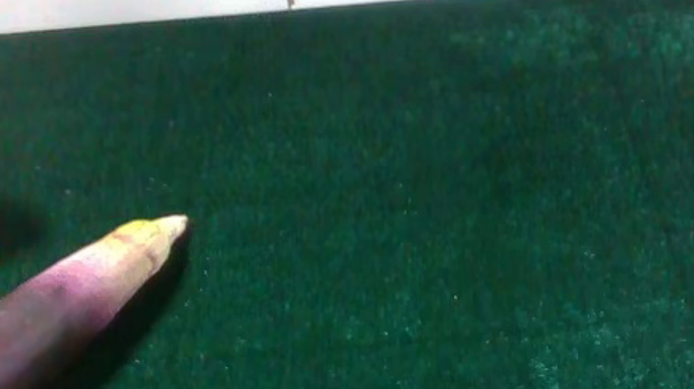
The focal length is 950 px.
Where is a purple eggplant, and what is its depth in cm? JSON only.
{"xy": [29, 340], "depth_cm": 44.1}
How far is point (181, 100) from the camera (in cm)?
61.1
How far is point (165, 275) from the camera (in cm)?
51.2
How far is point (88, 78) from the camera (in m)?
0.63
